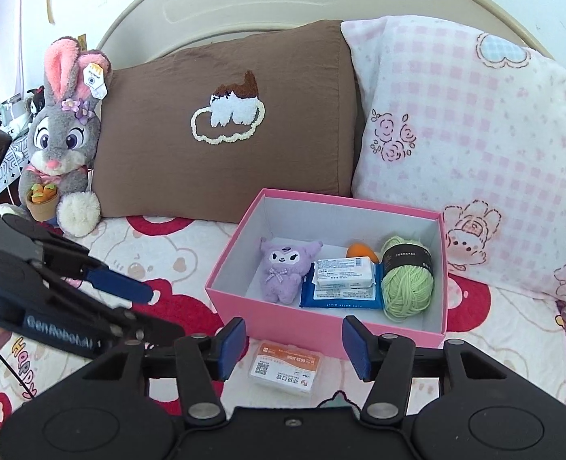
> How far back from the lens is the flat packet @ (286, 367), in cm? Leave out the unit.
34.8
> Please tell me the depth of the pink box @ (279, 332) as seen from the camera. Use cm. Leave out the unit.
36.2
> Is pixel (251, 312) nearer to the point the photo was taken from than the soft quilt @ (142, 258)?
yes
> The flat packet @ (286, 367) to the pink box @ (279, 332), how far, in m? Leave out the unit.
0.046
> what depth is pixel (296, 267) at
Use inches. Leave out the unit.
17.7
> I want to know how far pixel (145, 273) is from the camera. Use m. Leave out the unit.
0.524
